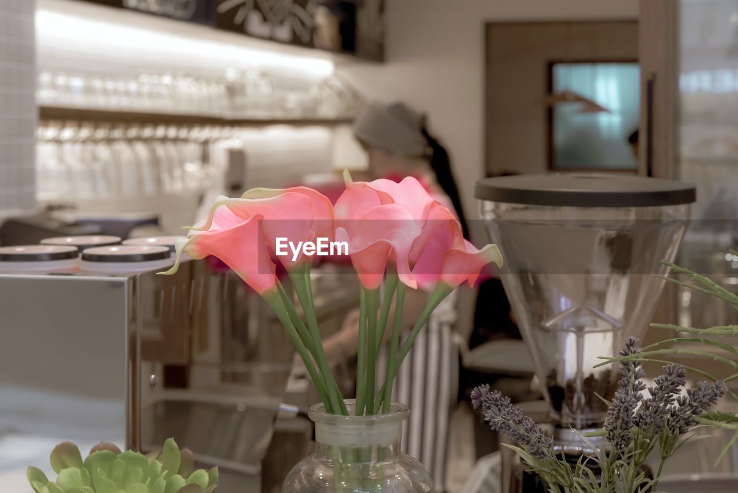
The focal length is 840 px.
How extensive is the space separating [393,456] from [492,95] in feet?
17.6

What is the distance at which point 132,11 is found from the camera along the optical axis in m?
2.86

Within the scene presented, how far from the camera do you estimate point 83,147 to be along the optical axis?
3.01 metres

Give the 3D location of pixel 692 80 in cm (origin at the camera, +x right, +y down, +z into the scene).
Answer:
(89, -45, 229)

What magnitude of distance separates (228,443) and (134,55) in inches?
115

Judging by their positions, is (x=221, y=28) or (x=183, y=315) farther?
(x=221, y=28)

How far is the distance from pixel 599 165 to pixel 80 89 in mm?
3912

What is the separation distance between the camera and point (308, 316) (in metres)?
0.65

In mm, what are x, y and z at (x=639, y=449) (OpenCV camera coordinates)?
(189, 141, 583)

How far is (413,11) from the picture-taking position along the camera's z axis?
19.4 ft

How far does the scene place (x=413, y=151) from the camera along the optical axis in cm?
305

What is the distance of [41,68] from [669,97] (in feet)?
6.68

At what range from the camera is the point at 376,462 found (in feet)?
2.06

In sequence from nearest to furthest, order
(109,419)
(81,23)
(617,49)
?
(109,419) < (81,23) < (617,49)

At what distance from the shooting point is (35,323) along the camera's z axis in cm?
86

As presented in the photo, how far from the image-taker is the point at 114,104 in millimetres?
3107

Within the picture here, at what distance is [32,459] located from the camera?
862 mm

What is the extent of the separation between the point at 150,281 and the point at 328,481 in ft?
1.15

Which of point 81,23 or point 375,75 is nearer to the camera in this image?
point 81,23

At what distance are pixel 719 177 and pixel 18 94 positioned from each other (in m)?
1.87

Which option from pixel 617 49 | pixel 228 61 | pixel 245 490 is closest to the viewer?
pixel 245 490

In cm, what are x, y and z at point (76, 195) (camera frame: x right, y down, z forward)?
(-101, -18, 290)

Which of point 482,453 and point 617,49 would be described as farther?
point 617,49
